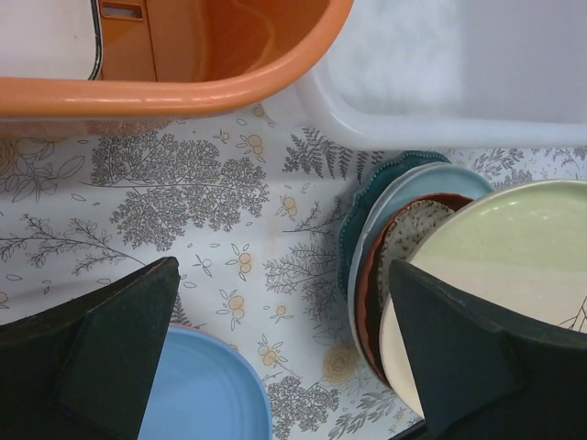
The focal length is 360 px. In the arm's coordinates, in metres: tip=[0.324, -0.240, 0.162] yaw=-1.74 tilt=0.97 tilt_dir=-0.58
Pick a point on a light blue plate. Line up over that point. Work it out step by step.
Light blue plate: pixel (208, 394)
Going straight down, the gripper lands at: (192, 243)
Gap right in the picture ≈ 0.003 m
Gap up in the picture ≈ -0.105 m
Picture right, in the arm's axes = (cos(yaw), sin(yaw)) = (cos(-1.74), sin(-1.74)) = (-0.168, -0.986)
Picture up, in the arm's axes = (-sin(yaw), cos(yaw)) = (0.986, -0.168)
Move = gap right * picture right + gap up * picture up = 0.003 * (-0.168, -0.986) + (-0.105) * (0.986, -0.168) = (-0.104, 0.015) m
New position = tip + move = (0.324, -0.240) + (-0.104, 0.015) = (0.220, -0.225) m
Distance to move = sqrt((-0.104)^2 + 0.015^2) = 0.105 m
Lined up to begin with (within 0.02 m)? 0.105 >= 0.02, so no
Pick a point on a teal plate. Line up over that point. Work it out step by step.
Teal plate: pixel (388, 171)
Going straight down, the gripper lands at: (192, 243)
Gap right in the picture ≈ 0.169 m
Gap up in the picture ≈ 0.061 m
Picture right, in the arm's axes = (cos(yaw), sin(yaw)) = (cos(-1.74), sin(-1.74)) = (-0.168, -0.986)
Picture up, in the arm's axes = (-sin(yaw), cos(yaw)) = (0.986, -0.168)
Move = gap right * picture right + gap up * picture up = 0.169 * (-0.168, -0.986) + 0.061 * (0.986, -0.168) = (0.032, -0.177) m
New position = tip + move = (0.324, -0.240) + (0.032, -0.177) = (0.356, -0.417) m
Distance to move = sqrt(0.032^2 + (-0.177)^2) = 0.180 m
Lined up to begin with (within 0.02 m)? 0.180 >= 0.02, so no
